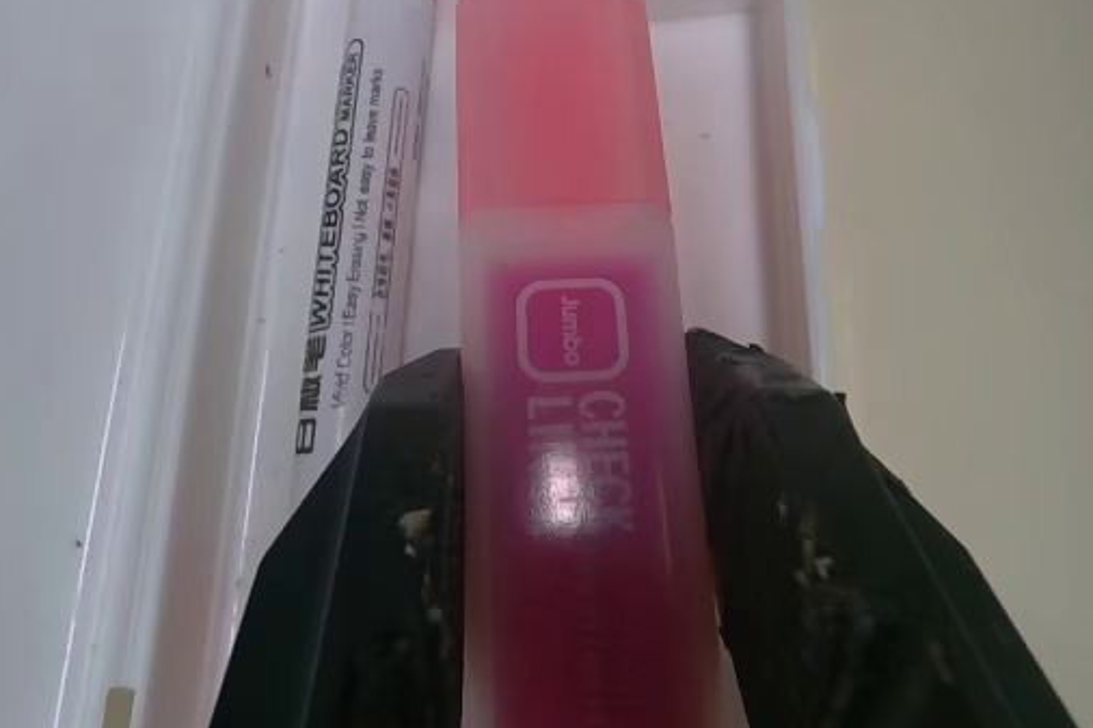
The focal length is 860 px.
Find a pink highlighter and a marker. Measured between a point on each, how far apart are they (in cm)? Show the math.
Pink highlighter: pixel (590, 664), depth: about 7.9 cm
Marker: pixel (357, 318), depth: about 11.0 cm
Gap in the image plane: about 4.1 cm
Depth gap = 11.0 - 7.9 = 3.1 cm
Total distance = sqrt(gap in the image plane^2 + depth gap^2) = sqrt(4.1^2 + 3.1^2) = 5.1 cm
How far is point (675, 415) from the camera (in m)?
0.09
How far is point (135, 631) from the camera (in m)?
0.12
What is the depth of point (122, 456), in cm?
12.4
